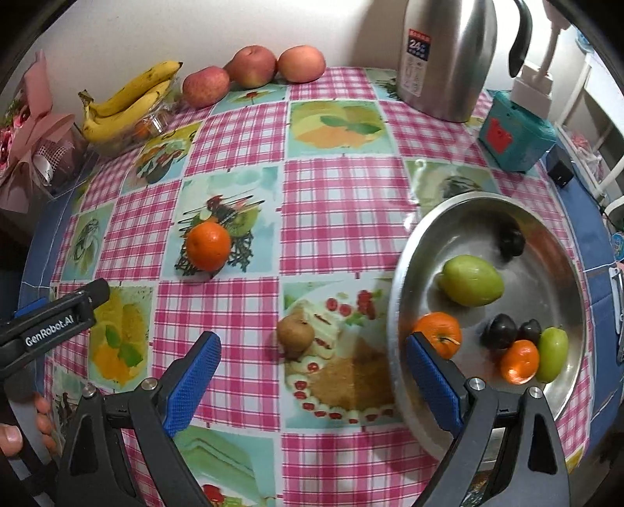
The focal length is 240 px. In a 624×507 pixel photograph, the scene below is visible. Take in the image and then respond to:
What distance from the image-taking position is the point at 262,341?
173 mm

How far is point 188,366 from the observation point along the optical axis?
78 millimetres

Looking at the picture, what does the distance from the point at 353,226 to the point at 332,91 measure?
0.228 metres

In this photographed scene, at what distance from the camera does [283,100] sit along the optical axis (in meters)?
0.270

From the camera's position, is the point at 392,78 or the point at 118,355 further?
the point at 392,78

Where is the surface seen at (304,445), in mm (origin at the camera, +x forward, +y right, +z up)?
(143, -5, -132)

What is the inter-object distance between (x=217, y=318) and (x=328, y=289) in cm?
9.3

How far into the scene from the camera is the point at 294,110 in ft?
0.845

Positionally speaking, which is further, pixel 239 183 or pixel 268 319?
pixel 239 183

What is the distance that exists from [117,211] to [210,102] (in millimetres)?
216

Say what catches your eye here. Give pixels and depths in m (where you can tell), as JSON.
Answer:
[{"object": "small green fruit", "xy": [551, 353]}, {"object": "steel bowl", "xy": [405, 281], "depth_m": 0.149}, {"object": "loose orange", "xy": [208, 246], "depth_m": 0.170}, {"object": "teal box", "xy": [514, 136]}, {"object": "small brown fruit", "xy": [295, 334], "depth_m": 0.151}, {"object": "large green fruit", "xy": [471, 280], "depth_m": 0.140}]

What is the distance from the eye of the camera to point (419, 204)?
0.199m

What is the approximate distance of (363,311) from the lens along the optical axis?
0.571ft

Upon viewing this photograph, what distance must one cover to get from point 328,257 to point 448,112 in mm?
265

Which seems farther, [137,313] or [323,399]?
[137,313]

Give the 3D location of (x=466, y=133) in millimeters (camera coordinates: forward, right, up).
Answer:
(232, 208, 179)

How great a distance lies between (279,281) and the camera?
18.7cm

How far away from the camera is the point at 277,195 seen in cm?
21.5
